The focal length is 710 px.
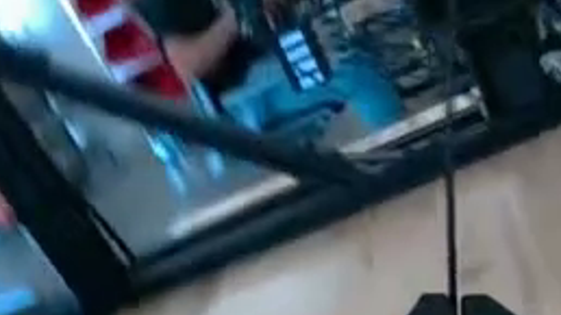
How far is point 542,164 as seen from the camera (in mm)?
444

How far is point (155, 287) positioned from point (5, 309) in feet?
0.537

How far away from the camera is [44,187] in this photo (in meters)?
0.563

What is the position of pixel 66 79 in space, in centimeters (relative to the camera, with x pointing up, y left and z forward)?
(5.3, 14.6, 53.2)

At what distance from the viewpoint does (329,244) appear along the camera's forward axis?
0.503m

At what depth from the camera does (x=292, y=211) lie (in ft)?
1.786

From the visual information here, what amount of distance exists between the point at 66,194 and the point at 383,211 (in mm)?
243

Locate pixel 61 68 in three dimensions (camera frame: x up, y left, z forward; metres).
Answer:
(0.061, 0.149, 0.534)

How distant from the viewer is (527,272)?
33.9 cm

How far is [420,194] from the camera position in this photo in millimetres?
502

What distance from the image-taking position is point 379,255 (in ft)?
1.463

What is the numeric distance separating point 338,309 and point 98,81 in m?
0.249

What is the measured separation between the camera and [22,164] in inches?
21.97

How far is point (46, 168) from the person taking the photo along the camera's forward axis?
563 mm

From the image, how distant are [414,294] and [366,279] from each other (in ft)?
0.168

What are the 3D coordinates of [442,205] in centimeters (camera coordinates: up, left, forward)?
(-3.2, -11.0, 46.7)
